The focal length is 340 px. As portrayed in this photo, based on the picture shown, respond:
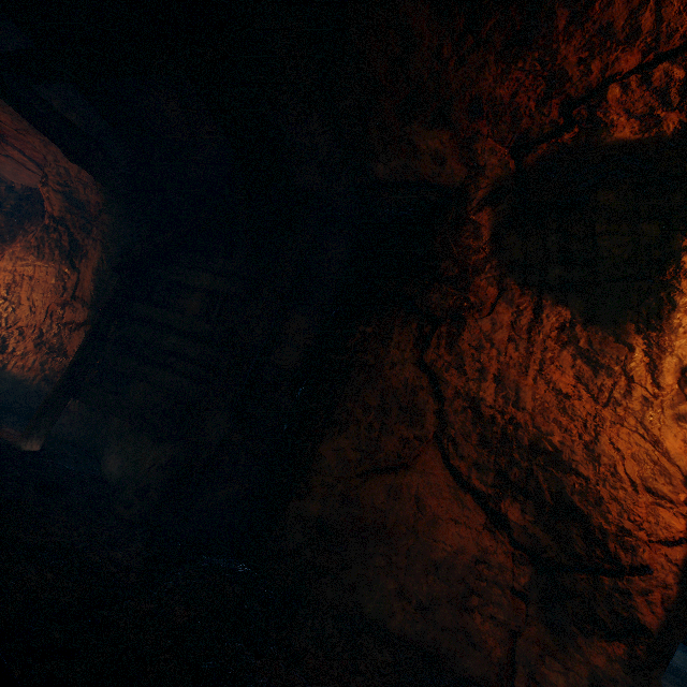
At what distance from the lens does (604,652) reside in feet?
9.44

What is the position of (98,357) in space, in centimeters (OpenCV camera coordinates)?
(-396, 23, 555)

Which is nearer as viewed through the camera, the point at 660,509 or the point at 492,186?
the point at 660,509

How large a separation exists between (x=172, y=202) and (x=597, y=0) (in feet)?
17.9

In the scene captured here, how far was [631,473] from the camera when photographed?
2955mm

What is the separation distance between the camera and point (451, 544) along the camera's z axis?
338 centimetres

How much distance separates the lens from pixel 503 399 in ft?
11.5

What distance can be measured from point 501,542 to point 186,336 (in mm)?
4724

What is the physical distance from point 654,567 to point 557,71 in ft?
13.0

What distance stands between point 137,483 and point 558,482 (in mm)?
4352

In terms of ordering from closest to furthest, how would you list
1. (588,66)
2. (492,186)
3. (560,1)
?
(560,1) → (588,66) → (492,186)

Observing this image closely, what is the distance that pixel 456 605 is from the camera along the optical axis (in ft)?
10.5

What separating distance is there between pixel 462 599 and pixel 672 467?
2.19 metres

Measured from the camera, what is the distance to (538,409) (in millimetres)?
3398

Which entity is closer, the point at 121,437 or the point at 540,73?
the point at 540,73

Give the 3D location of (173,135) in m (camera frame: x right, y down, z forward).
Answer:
(-2.30, -2.81, 4.65)

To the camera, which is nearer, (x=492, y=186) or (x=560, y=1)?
(x=560, y=1)

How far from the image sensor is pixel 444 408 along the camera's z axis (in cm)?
371

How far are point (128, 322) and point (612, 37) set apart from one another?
21.0ft

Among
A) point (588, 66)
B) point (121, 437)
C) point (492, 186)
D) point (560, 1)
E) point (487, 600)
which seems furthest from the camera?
point (121, 437)

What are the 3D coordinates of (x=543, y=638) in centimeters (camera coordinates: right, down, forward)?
(182, 268, 313)

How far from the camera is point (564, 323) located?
3.61m

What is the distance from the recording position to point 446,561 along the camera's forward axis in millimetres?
3332
